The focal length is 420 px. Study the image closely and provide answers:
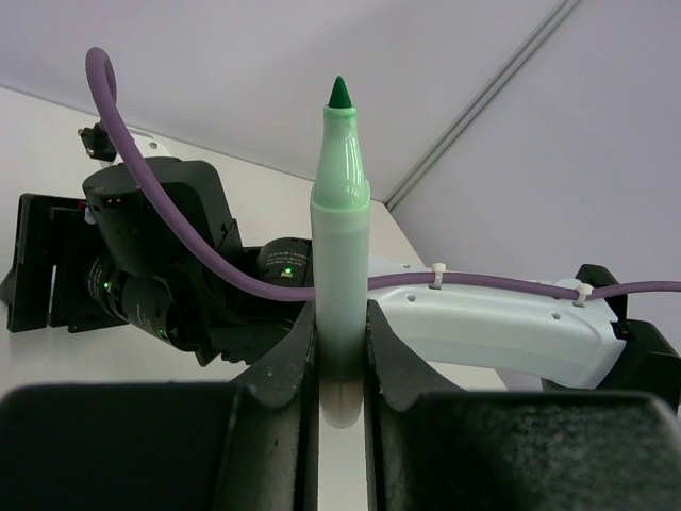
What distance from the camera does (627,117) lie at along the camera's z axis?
2.491 ft

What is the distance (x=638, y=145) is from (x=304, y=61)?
614 millimetres

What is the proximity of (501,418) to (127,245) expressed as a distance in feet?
0.78

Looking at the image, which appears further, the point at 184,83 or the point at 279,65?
the point at 279,65

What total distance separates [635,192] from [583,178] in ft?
0.31

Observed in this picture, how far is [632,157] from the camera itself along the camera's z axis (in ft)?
2.46

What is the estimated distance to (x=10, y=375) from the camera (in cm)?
32.0

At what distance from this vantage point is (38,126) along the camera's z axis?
51.9 centimetres

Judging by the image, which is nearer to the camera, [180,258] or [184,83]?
[180,258]

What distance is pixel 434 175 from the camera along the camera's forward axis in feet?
3.44

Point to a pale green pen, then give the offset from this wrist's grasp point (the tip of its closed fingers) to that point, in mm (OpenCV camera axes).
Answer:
(341, 266), offset (0, -16, -49)

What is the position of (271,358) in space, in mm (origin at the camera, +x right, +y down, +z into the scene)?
(-17, 23, 95)

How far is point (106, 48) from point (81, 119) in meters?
0.10

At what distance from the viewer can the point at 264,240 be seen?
2.126 ft

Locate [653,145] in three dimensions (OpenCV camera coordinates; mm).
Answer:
(542, -198, 727)

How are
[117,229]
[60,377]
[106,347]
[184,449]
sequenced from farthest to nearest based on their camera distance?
[106,347] → [60,377] → [117,229] → [184,449]

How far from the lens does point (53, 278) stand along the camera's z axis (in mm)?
301

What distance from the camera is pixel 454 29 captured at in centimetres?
79.0
